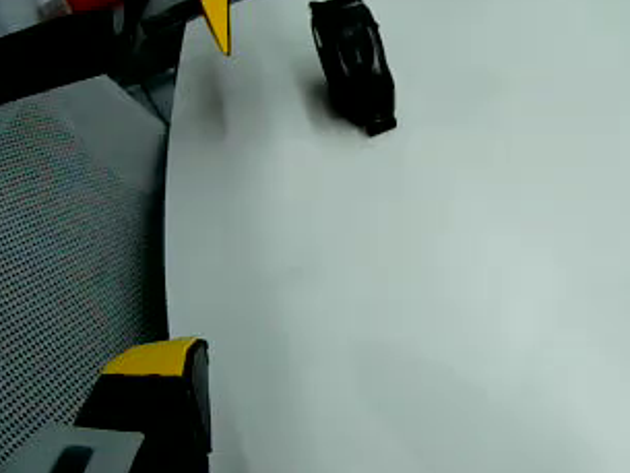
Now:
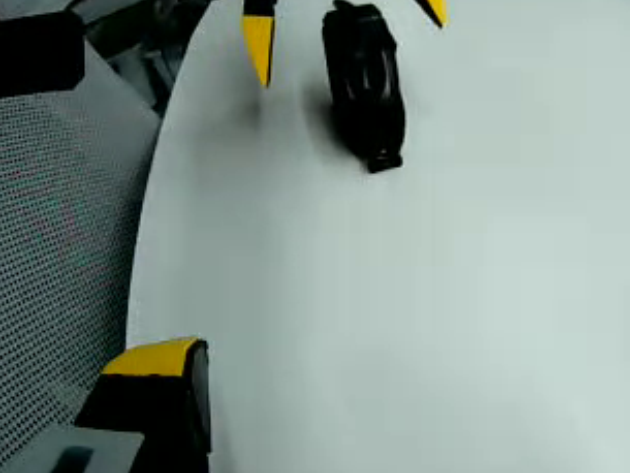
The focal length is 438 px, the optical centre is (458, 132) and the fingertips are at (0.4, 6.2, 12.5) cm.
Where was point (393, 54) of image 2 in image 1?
[376, 31]
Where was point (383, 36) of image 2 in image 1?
[366, 17]
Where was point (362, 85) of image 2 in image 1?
[355, 60]
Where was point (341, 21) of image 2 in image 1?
[327, 9]
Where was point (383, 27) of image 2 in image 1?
[365, 10]
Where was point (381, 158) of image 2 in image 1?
[377, 121]
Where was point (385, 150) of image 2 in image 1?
[380, 115]
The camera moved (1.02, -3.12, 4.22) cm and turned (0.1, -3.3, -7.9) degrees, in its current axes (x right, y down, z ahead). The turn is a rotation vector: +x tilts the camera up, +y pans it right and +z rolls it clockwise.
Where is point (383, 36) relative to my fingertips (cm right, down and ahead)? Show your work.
In image 1: (366, 17)
Lens distortion: too large to triangulate
Depth ~ 27.4 cm
Right of the camera ~ -4.8 cm
Down from the camera ~ -6.2 cm
From the fingertips = (right, down, depth) - fingertips = (-4.8, -6.2, 27.4) - (0.4, 6.2, 12.5) = (-5.2, -12.4, 14.9) cm
Between the fingers? no
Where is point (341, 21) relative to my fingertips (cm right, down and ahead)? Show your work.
In image 1: (327, 9)
Lens distortion: too large to triangulate
Depth ~ 28.2 cm
Right of the camera ~ -7.9 cm
Down from the camera ~ -7.5 cm
From the fingertips = (right, down, depth) - fingertips = (-7.9, -7.5, 28.2) - (0.4, 6.2, 12.5) = (-8.3, -13.7, 15.7) cm
Between the fingers? no
